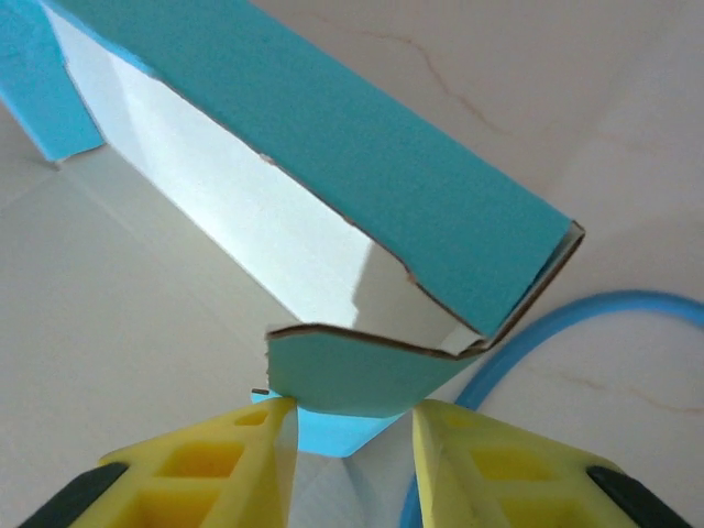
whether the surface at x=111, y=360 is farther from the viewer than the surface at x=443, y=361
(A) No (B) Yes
(B)
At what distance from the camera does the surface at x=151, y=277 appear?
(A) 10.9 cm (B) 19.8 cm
(B)
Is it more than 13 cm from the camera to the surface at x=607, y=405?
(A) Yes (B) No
(A)
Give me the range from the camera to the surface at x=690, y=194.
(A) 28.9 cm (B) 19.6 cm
(B)
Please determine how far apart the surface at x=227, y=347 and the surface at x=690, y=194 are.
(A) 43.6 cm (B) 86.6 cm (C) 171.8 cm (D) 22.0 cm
(D)
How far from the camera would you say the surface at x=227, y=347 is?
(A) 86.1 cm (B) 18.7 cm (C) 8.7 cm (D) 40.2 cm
(B)
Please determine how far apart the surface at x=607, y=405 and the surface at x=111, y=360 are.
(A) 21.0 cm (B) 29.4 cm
(A)
